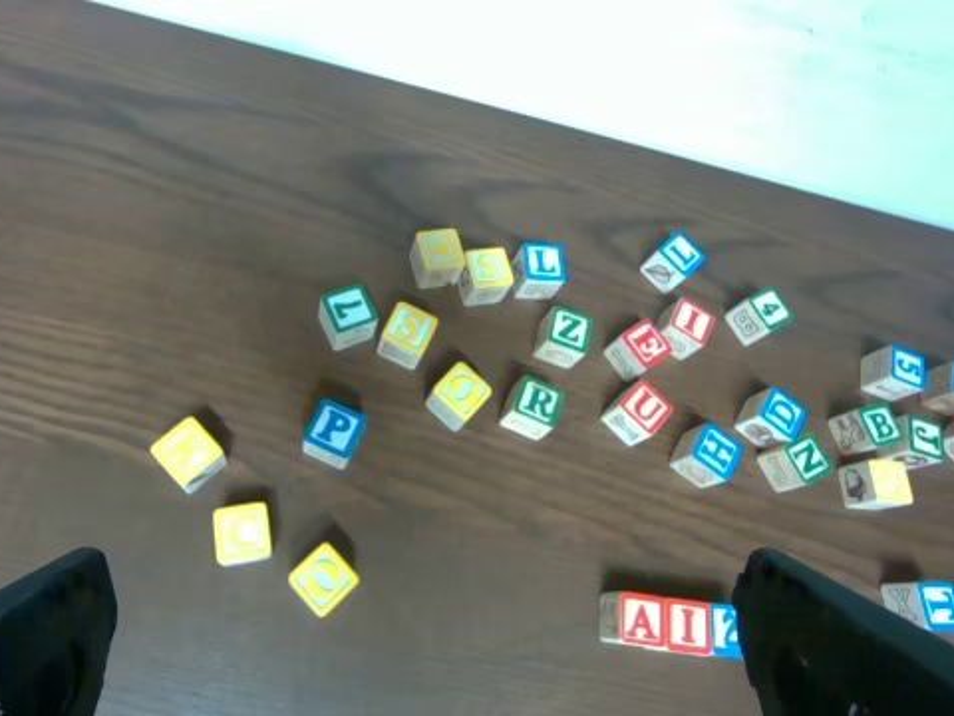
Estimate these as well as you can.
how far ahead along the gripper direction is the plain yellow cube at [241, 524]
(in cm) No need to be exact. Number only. 22
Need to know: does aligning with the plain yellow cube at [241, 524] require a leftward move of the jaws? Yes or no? yes
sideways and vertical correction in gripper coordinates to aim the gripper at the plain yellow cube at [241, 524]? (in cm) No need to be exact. left by 10, then down by 17
